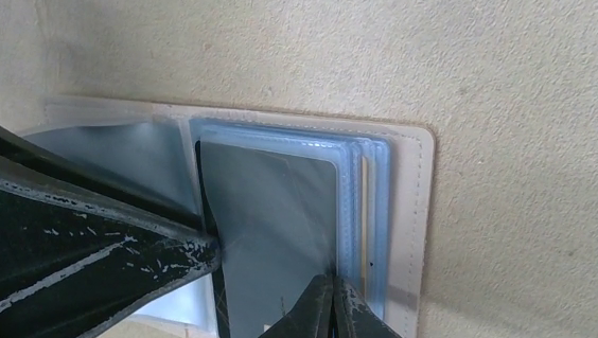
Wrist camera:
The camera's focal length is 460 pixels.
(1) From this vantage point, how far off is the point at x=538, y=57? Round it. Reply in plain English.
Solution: The point at x=538, y=57 appears at a camera distance of 12 cm.
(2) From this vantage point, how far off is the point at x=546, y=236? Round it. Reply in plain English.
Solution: The point at x=546, y=236 appears at a camera distance of 13 cm.
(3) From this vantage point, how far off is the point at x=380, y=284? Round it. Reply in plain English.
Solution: The point at x=380, y=284 appears at a camera distance of 15 cm.
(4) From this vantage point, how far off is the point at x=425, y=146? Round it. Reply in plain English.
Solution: The point at x=425, y=146 appears at a camera distance of 13 cm.
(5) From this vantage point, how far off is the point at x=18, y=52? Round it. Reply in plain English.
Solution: The point at x=18, y=52 appears at a camera distance of 20 cm.
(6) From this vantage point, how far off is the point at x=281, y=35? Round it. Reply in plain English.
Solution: The point at x=281, y=35 appears at a camera distance of 15 cm.
